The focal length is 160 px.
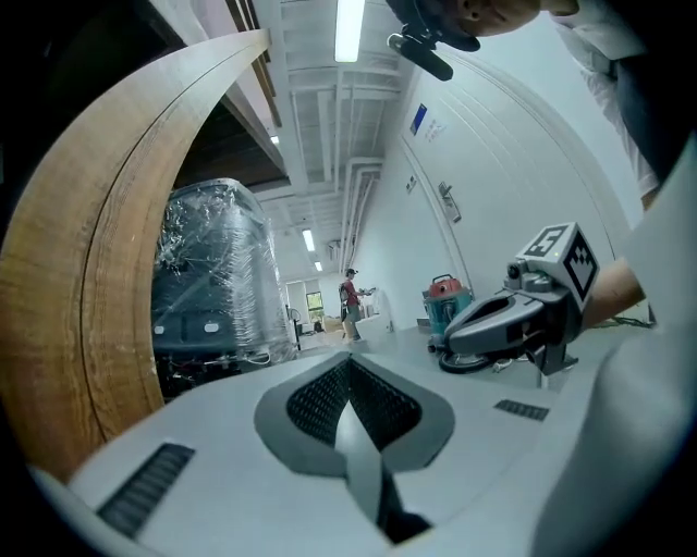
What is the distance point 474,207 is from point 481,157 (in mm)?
325

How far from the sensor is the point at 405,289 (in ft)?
7.30

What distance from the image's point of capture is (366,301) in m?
4.29

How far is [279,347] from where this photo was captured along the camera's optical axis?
673 mm

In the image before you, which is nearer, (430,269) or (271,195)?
(430,269)

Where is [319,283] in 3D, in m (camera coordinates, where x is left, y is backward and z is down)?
(0.871, -4.837, 0.291)

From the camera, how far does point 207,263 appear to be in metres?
0.50

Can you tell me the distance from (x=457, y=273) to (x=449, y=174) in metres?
0.77

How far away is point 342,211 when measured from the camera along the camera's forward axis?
358.6cm

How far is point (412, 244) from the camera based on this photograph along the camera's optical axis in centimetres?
183.1

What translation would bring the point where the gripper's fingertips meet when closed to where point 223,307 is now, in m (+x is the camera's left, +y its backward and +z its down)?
(0.452, -0.386, 0.067)

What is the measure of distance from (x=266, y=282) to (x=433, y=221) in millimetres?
1414

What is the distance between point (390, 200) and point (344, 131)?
1.11 metres

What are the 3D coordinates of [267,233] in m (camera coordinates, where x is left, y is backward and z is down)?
(0.434, -0.809, -0.215)

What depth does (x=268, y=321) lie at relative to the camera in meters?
0.64

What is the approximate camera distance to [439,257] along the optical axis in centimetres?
138.2

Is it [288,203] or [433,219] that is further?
[288,203]

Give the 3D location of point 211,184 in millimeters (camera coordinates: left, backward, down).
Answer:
(599, -540, -392)

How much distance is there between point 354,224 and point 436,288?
9.920ft

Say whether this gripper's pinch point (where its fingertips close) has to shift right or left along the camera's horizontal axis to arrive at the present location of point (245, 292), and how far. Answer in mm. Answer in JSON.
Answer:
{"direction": "left", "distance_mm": 398}

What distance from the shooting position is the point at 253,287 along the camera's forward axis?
598 millimetres

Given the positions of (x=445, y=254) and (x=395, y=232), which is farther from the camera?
(x=395, y=232)

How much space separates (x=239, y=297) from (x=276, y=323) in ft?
0.78

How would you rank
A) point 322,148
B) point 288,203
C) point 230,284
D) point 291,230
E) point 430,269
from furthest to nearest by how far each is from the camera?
1. point 291,230
2. point 288,203
3. point 322,148
4. point 430,269
5. point 230,284

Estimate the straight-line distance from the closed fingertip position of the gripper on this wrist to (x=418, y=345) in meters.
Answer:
1.33

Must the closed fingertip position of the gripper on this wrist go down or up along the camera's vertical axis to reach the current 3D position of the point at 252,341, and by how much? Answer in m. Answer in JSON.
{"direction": "down", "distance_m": 0.192}

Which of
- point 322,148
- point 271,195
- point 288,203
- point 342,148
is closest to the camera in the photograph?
point 322,148
